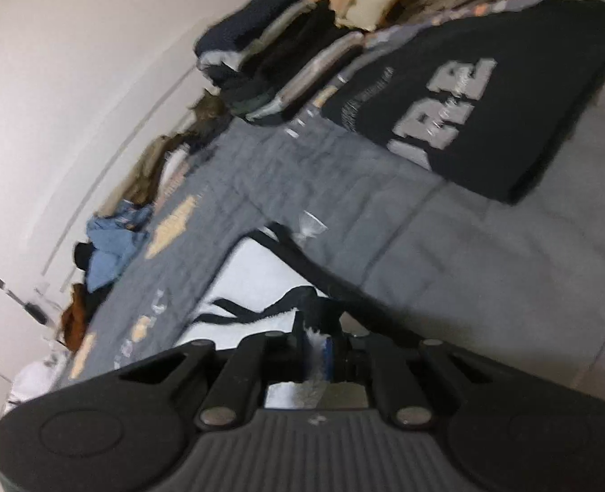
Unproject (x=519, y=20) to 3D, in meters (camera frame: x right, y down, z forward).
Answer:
(0.214, -0.225, 0.224)

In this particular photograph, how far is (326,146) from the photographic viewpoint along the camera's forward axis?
434 mm

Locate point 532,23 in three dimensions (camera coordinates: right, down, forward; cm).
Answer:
(21.3, -21.0, 20.6)

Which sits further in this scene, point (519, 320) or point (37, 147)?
point (37, 147)

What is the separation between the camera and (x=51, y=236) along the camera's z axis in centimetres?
151.0

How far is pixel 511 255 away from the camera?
0.164m

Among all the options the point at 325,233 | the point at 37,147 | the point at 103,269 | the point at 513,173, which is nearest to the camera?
the point at 513,173

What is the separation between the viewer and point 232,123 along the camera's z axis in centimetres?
114.1

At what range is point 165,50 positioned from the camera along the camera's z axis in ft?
4.713

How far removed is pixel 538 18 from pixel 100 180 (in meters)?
1.853

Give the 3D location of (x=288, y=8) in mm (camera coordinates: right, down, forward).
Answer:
(-36, -503, 582)

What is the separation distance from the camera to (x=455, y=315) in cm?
17.0

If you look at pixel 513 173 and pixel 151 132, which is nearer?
pixel 513 173

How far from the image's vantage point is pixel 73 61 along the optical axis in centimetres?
127.1

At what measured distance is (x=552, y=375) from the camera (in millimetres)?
115

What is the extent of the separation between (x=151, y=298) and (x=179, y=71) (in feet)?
4.555

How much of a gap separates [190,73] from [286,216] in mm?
1527

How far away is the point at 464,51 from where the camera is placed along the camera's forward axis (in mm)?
275

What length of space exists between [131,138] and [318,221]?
1.583m

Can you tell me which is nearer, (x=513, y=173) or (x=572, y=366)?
(x=572, y=366)

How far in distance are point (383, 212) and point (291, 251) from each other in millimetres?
97

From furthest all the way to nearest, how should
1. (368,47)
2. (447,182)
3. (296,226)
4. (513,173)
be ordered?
(368,47) > (296,226) > (447,182) > (513,173)

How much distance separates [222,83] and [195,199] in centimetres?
31.5
